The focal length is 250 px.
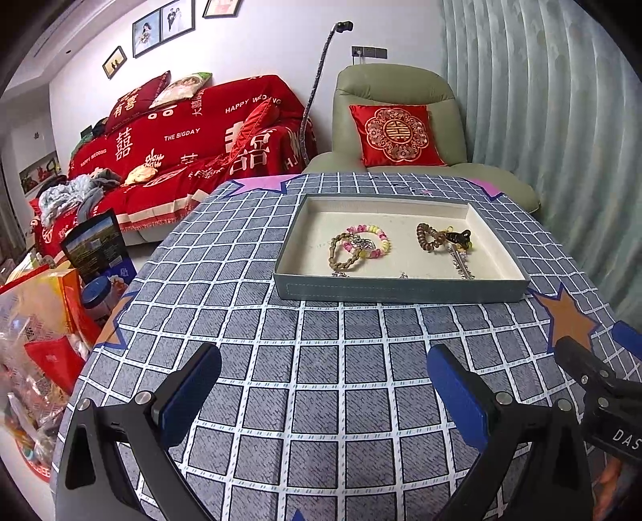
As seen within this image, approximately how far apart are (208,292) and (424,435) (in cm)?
26.8

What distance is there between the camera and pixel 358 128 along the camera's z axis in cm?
106.1

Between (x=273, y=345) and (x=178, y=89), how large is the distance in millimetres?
1927

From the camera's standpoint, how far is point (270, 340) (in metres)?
0.221

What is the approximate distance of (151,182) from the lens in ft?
3.646

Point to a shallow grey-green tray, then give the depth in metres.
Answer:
(401, 289), 0.234 metres

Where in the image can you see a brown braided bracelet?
[341, 253]

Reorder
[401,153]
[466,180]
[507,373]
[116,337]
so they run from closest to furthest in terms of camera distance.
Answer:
1. [507,373]
2. [116,337]
3. [466,180]
4. [401,153]

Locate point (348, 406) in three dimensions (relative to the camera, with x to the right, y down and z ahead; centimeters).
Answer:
(1.9, 10.1, 16.9)

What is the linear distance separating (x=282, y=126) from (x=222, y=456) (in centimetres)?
123.3

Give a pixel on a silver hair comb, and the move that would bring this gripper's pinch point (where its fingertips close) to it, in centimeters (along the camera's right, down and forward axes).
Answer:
(462,265), offset (17.7, -4.7, 15.1)

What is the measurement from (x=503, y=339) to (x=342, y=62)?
187.8cm

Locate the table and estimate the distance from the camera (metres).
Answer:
(321,341), 0.218 metres

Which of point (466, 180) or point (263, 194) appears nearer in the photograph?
point (263, 194)

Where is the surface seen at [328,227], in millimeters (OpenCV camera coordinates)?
(7, -70, 368)

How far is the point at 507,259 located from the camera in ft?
0.853

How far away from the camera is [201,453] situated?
0.135 meters

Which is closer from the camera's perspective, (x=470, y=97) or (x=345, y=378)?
(x=345, y=378)

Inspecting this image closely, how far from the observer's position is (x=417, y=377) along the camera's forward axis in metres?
0.183

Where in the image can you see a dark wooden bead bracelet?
(427,237)

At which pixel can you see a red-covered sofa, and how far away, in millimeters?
(192, 136), 1337 millimeters

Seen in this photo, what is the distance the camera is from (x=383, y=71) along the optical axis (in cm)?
103.1

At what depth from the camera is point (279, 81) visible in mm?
1279
